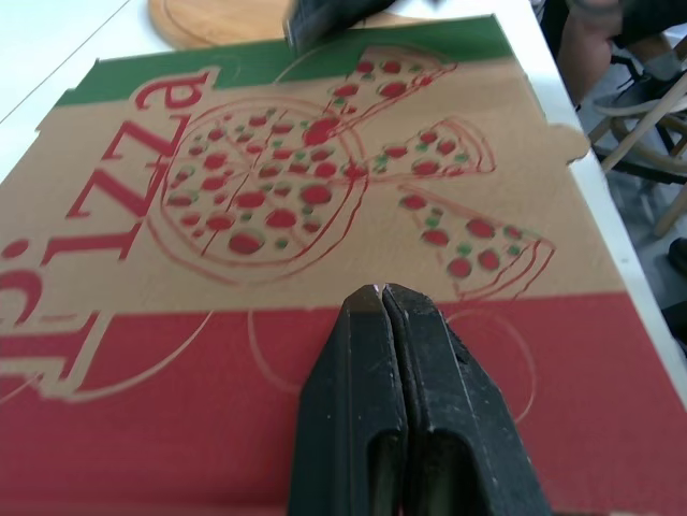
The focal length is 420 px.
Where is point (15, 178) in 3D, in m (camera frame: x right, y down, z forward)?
(-0.131, -0.031, 0.167)

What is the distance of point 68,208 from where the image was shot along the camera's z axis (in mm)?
148

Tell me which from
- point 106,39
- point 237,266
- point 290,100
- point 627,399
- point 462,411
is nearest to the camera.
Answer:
point 462,411

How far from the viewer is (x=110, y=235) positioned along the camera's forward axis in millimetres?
136

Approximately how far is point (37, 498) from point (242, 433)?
1.71 inches

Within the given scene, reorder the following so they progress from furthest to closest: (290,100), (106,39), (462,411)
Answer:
(106,39), (290,100), (462,411)

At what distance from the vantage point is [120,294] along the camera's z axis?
0.118 meters

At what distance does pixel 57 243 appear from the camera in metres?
0.137

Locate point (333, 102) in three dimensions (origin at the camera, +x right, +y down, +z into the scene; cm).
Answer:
(-0.4, -6.2, 16.9)

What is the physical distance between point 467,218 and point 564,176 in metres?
0.033

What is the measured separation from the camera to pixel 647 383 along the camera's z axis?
8.6 centimetres

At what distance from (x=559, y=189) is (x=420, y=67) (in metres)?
0.081

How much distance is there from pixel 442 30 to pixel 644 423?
166 millimetres

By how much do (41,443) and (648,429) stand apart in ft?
0.413

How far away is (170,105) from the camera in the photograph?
0.615 feet

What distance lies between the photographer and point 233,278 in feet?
0.384

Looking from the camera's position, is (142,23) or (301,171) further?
(142,23)

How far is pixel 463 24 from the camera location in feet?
0.597

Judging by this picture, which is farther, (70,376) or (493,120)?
(493,120)

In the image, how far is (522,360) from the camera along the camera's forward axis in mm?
92

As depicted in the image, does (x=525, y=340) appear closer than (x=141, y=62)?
Yes

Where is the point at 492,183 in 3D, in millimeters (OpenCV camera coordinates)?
(44, -22, 126)

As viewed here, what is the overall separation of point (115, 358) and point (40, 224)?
74 mm
